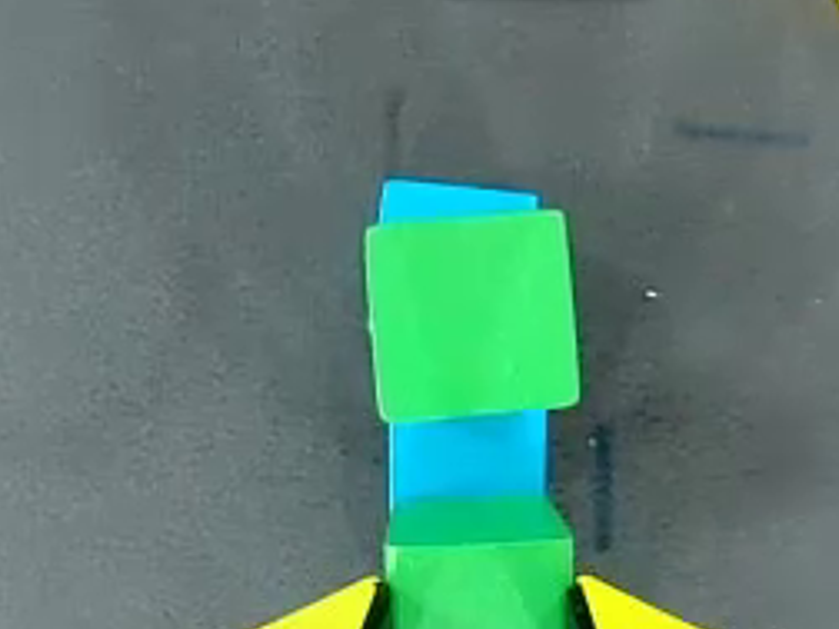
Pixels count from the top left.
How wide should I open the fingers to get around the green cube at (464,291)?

3.0 cm

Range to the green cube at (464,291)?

10.2 cm

